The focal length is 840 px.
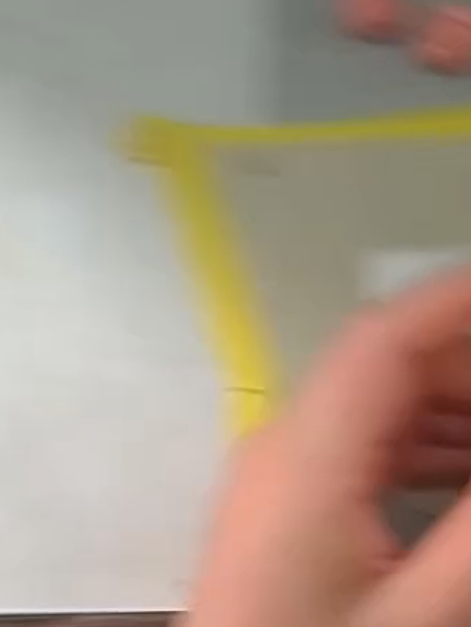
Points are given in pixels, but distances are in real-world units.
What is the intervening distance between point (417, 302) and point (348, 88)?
11.6 cm

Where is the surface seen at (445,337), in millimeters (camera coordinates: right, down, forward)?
(47, 6, 188)

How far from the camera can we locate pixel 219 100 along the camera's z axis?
0.284m

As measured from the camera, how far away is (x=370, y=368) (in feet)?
0.611

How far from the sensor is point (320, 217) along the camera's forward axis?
26.4 centimetres

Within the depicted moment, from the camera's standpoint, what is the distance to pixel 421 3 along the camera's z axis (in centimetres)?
27.1

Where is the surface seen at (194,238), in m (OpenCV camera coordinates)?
(-0.013, -0.024, 0.266)

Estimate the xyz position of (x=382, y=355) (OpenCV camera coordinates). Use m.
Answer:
(0.033, 0.009, 0.186)

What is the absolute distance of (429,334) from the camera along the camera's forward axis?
0.187 metres

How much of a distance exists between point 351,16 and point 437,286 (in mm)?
126

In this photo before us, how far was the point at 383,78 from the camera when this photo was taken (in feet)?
0.904

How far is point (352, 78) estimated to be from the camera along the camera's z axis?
0.278 metres

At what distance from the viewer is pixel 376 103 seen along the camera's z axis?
27.7 centimetres

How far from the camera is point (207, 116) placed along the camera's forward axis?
284mm
